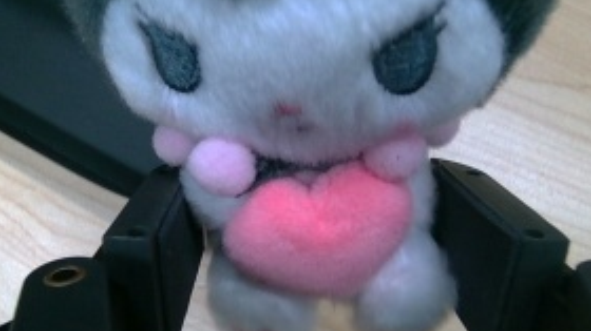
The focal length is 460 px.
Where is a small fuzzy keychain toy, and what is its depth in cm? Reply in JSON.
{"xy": [304, 45], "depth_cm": 6.5}
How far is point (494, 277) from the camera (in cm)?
7.5
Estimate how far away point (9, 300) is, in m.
0.187
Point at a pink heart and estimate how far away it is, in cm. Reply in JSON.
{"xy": [311, 235], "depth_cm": 7.7}
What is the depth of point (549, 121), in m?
0.191
